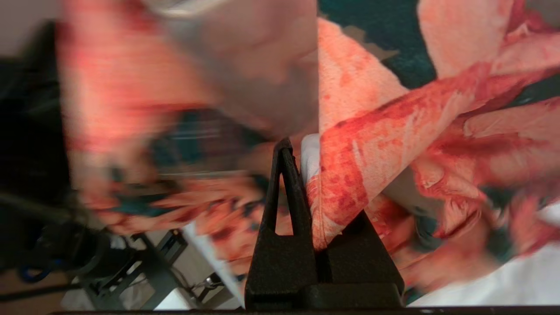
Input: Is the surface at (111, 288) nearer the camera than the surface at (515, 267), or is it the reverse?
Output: The surface at (515, 267).
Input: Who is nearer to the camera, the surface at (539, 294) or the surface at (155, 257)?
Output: The surface at (539, 294).
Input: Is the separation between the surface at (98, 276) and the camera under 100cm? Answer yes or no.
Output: Yes.
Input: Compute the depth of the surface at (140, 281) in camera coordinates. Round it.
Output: 57cm.
